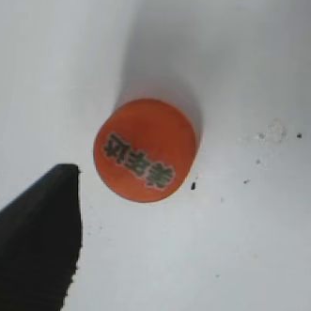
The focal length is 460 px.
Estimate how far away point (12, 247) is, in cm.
8.2
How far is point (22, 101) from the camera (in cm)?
14.4
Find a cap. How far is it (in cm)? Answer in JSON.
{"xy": [145, 149], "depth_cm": 12.1}
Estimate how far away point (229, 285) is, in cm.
14.2
